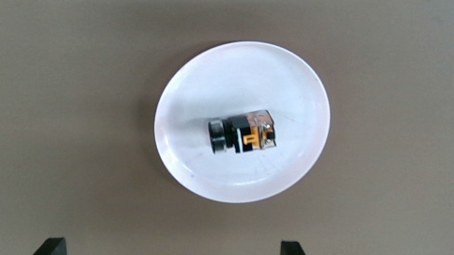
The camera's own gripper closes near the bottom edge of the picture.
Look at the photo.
State whether the switch at (242, 133) appears left or right of the gripper.
Answer:
right
In the direction the gripper is pointing, how far off is the switch at (242, 133)?
Answer:
20.7cm
Gripper frame: the switch at (242, 133)'s up/down offset from the tool axis?
Answer:
up 2.0cm
